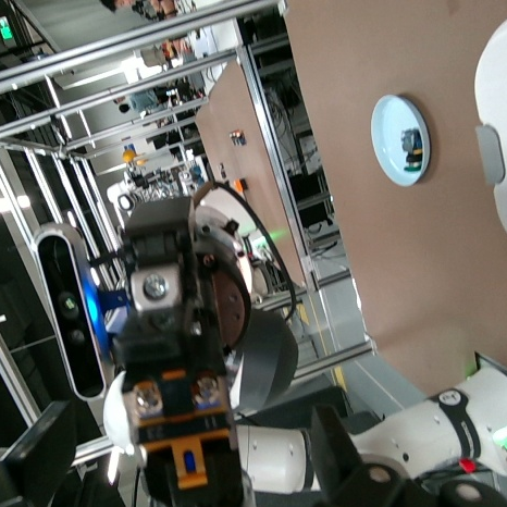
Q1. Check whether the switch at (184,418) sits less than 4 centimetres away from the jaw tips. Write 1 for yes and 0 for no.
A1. 1

